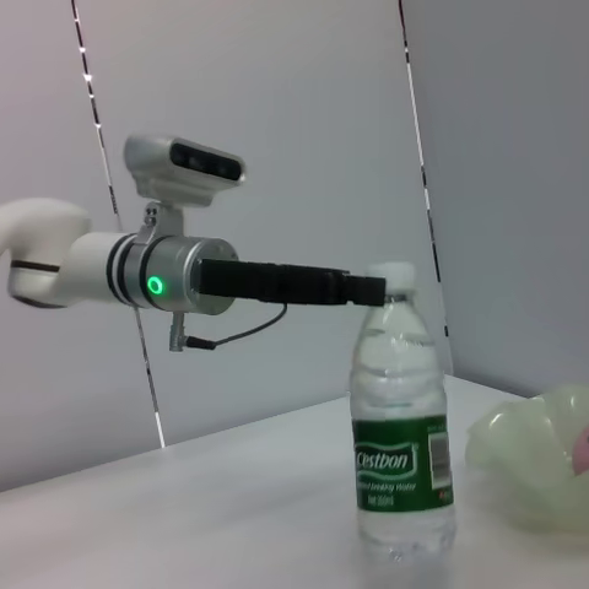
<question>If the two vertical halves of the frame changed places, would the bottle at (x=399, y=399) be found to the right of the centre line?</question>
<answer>no</answer>
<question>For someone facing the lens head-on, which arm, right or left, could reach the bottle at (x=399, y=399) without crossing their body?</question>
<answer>left</answer>
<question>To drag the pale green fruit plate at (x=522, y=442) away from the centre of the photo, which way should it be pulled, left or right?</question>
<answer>right</answer>
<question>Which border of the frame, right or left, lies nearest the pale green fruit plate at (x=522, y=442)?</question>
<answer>right</answer>
